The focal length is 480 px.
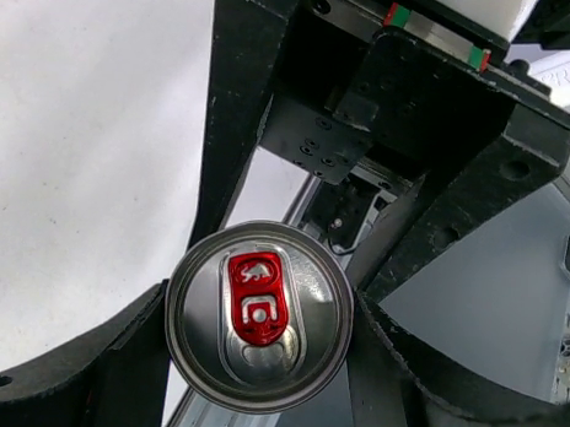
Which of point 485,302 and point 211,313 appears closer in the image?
point 211,313

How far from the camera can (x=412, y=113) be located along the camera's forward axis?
14.9 cm

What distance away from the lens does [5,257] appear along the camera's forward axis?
1.250 ft

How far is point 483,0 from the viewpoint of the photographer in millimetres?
125

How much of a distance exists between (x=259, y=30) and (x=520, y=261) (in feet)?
2.337

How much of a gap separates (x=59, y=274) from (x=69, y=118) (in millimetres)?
142

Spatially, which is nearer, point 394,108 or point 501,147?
point 501,147

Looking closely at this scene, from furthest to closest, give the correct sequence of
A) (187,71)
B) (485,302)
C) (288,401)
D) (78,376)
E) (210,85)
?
(485,302), (187,71), (210,85), (288,401), (78,376)

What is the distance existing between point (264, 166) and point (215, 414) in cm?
26.2

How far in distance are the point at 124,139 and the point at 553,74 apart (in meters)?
0.391

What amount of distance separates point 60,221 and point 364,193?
33.3 centimetres

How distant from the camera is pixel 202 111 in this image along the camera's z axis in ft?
1.685

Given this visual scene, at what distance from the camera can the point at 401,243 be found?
158 mm

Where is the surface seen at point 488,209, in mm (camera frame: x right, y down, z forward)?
(60, -1, 143)

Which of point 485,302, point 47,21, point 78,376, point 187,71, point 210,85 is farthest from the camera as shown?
point 485,302

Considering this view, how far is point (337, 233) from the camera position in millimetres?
553

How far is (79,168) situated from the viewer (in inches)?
16.94

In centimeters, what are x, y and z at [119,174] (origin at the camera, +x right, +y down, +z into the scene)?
(-15.4, -3.6, 44.9)

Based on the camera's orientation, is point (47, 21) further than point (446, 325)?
No

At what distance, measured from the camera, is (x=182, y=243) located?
46.4 cm

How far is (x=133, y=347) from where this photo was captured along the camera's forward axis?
0.323 feet

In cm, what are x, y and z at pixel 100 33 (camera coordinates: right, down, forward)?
(-18.0, -17.5, 47.4)

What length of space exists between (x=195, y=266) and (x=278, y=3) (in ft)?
0.234
